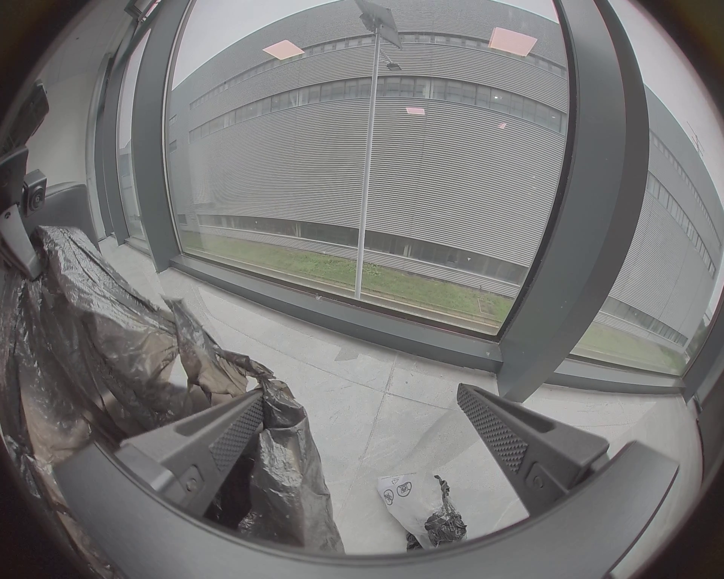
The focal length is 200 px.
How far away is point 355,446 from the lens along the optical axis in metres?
0.28

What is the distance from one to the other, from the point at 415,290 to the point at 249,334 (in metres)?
0.45

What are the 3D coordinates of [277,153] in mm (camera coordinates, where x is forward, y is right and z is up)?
(421, -219, 355)

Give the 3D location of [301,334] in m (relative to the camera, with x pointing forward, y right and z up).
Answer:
(0.495, -0.157, -0.115)

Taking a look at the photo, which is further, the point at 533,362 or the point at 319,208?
the point at 319,208

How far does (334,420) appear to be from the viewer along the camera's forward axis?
31.7cm

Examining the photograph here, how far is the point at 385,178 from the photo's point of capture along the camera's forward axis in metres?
0.38

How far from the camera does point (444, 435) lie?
29.4 centimetres

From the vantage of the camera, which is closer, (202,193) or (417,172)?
(417,172)

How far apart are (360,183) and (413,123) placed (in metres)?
0.17

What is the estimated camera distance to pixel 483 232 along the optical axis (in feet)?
1.18

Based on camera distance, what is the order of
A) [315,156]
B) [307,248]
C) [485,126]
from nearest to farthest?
[485,126] < [315,156] < [307,248]

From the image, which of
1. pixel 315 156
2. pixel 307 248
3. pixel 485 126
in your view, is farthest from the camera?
pixel 307 248

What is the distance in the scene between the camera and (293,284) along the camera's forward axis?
601 mm

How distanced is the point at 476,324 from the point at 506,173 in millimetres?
355

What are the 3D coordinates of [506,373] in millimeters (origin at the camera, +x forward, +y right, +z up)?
(356, 324, -184)

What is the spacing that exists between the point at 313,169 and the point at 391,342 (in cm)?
46.1

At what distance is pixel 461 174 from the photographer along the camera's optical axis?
32.5cm

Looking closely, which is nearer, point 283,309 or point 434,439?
point 434,439

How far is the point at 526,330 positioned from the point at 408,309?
28.4 centimetres

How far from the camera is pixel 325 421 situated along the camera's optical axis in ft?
1.03

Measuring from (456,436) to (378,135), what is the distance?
0.61 meters

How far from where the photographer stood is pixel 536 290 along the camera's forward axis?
0.33m
